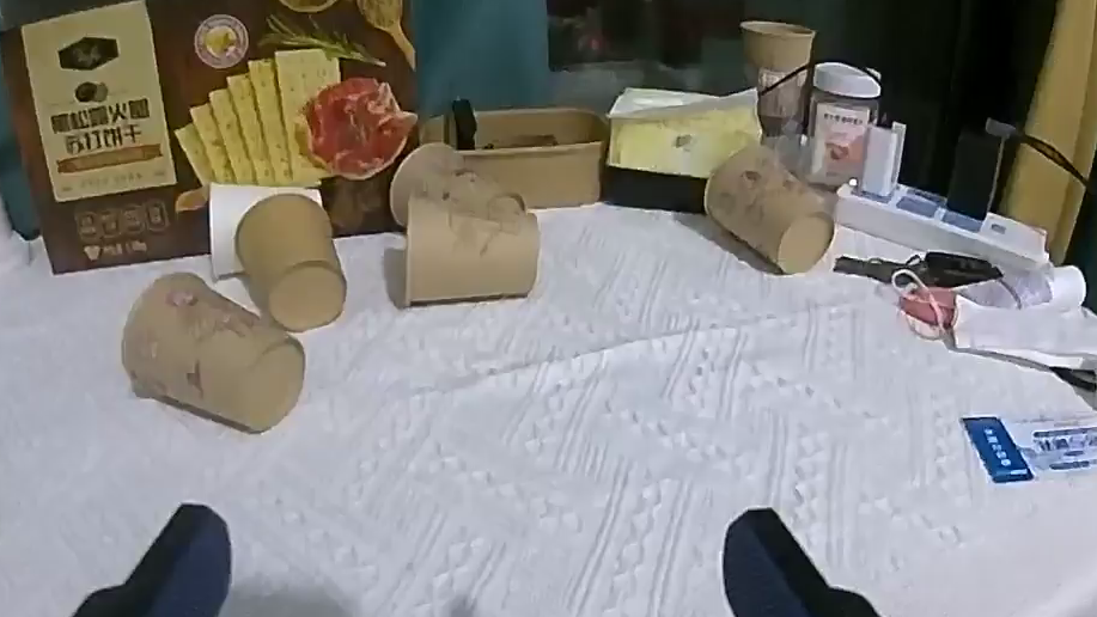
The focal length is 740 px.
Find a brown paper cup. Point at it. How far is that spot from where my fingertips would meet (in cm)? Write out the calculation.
Where the fingertips would meet: pixel (474, 515), depth ≈ 12.9 cm
Brown paper cup: pixel (197, 350), depth ≈ 35.7 cm
Ahead = object depth - fingertip depth = 35.7 - 12.9 = 22.8 cm
Right of the fingertips ≈ -13.9 cm
Down from the fingertips ≈ -1.7 cm
Total distance = sqrt(ahead^2 + right^2 + down^2) = sqrt(22.8^2 + (-13.9)^2 + (-1.7)^2) = 26.8 cm
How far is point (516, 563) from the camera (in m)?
0.30
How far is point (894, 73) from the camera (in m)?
1.04
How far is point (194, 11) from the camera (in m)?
0.48
